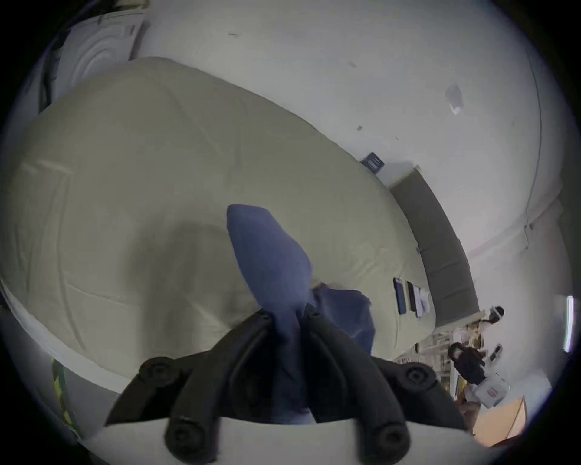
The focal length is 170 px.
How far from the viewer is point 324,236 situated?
1.415 ft

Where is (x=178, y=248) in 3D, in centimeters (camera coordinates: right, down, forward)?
(-16.8, 2.2, 22.2)

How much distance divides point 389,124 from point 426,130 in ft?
1.10

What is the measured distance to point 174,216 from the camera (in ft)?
0.77

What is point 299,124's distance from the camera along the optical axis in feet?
2.60

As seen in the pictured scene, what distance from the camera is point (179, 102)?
0.35 metres

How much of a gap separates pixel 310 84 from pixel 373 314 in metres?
1.13

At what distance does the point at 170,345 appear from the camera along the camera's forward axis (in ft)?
0.51

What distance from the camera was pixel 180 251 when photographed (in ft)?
0.73

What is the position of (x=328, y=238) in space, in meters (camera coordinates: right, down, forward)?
(0.098, 0.014, 0.439)

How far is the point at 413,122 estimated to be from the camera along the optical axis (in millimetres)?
840

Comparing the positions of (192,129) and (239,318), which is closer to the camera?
(239,318)

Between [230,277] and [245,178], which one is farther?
[245,178]

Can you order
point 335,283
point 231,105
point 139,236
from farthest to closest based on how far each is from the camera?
point 231,105 → point 335,283 → point 139,236

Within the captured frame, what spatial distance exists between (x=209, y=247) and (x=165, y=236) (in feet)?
0.24

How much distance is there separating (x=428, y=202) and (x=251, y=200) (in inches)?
47.55

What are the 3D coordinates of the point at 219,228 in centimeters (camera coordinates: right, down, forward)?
(-12.2, -0.9, 27.6)

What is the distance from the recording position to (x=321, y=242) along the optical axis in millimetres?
412

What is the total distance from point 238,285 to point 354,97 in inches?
44.86

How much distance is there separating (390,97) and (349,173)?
0.64 meters

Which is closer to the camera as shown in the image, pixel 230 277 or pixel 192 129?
pixel 230 277

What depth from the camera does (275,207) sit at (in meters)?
0.38

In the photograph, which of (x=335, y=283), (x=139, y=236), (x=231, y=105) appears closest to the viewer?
(x=139, y=236)
